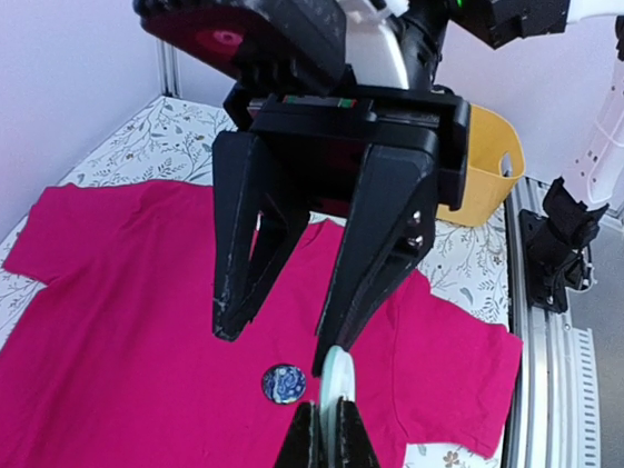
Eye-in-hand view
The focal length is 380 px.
Prompt: Could you tell me how far apart point (167,462) and point (402,381) really are in mm? Just the number.
Response: 252

Prompt: Is point (154,228) less than 1100 millimeters out from the lens? Answer yes or no.
Response: Yes.

Prompt: Has the pale white-green disc @ (337,390) got more than 60 millimeters of space between it and the camera? Answer yes or no.
Response: Yes.

Prompt: For my depth test, please say which of point (241,280) and point (571,397) is the farther object.
Response: point (571,397)

Prompt: How far away does point (170,388) sit from the point where this was shot in mm? Just the number.
Response: 347

Prompt: Is point (167,462) less than 100 millimeters out from the lens? Answer yes or no.
Response: No.

Prompt: Depth estimate for point (402,381), please. (in mm) Just the number.
Response: 375

Prompt: At what distance from the camera does point (493,414) appear in mm? Just the number.
Response: 351

